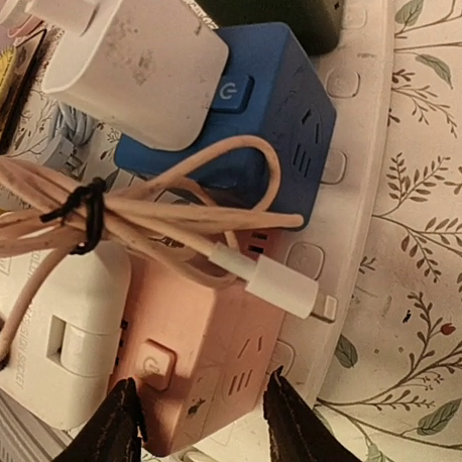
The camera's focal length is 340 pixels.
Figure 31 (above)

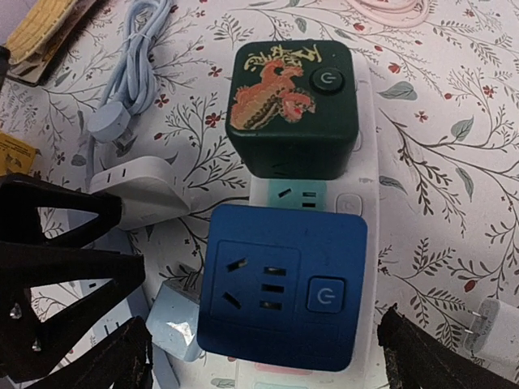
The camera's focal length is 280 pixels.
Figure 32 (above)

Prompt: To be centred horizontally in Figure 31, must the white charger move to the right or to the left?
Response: right

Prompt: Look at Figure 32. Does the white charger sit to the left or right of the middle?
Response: right

